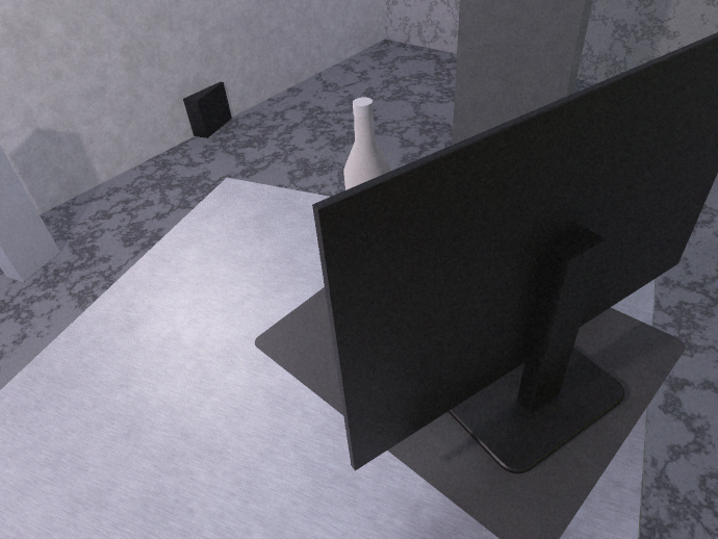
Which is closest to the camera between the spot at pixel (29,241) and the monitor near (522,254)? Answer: The monitor near (522,254).
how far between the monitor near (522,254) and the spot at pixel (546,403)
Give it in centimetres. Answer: 29.1 cm.
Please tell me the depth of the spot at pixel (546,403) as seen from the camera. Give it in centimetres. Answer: 74.5 cm.
